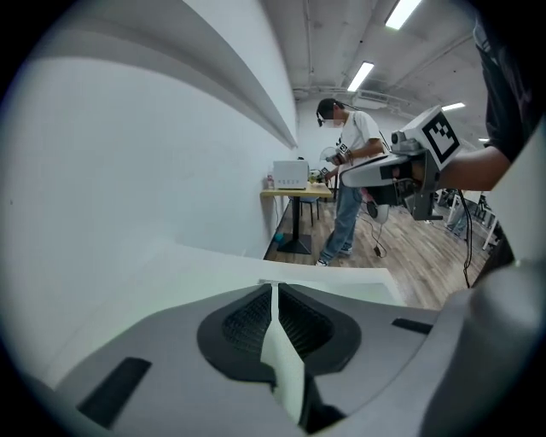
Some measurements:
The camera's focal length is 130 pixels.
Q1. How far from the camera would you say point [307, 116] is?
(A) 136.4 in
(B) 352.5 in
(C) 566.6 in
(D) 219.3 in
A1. (A)

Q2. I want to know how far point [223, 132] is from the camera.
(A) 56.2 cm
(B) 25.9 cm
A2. (A)

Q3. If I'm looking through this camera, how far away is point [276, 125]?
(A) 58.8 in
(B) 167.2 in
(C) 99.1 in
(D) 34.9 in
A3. (A)

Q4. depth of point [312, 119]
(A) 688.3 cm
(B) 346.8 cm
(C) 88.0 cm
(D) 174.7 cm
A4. (B)

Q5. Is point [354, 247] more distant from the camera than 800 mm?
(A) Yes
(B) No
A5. (A)

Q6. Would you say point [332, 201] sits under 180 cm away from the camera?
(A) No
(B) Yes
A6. (A)

